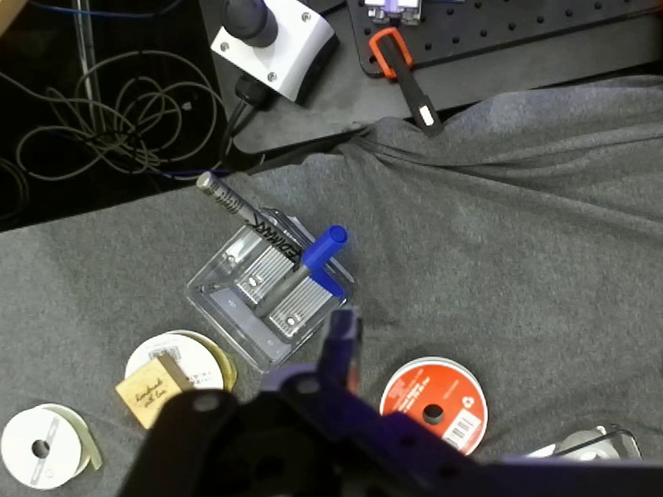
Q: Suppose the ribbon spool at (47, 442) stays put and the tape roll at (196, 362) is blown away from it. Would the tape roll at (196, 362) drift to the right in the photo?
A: yes
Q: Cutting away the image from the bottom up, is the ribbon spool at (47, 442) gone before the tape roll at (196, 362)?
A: yes
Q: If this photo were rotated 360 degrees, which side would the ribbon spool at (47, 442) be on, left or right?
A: left
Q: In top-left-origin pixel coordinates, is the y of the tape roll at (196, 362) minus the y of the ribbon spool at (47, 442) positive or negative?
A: negative
